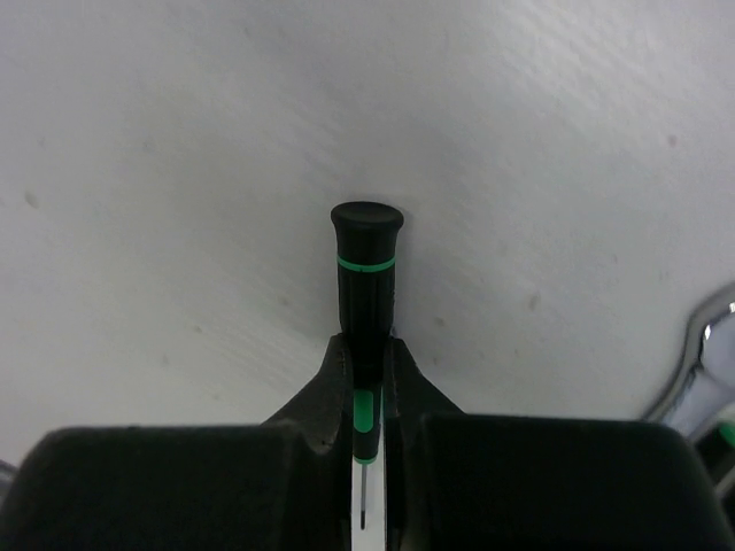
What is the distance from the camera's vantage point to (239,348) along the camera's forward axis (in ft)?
0.521

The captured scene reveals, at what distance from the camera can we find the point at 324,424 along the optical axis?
0.078m

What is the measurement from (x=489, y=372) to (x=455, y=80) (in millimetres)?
93

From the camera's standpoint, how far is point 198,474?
3.2 cm

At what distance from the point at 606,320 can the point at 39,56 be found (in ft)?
0.577

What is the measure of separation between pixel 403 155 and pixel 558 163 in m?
0.040

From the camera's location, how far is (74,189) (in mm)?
135

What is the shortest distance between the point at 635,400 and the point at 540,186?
8.5cm

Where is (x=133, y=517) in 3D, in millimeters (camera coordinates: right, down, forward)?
(-16, 16, 31)

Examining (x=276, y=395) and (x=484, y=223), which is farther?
(x=276, y=395)

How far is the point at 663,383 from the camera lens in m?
0.147

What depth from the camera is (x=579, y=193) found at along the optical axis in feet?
0.394

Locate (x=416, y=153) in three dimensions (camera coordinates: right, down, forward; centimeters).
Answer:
(1.1, -3.3, 11.9)

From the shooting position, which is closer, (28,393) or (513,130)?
(513,130)

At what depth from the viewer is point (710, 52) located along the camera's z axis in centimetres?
10.1

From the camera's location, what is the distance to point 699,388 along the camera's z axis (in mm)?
144

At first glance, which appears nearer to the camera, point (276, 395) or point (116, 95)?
point (116, 95)

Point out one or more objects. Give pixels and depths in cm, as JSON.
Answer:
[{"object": "green-black screwdriver", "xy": [366, 264], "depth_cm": 11.7}]
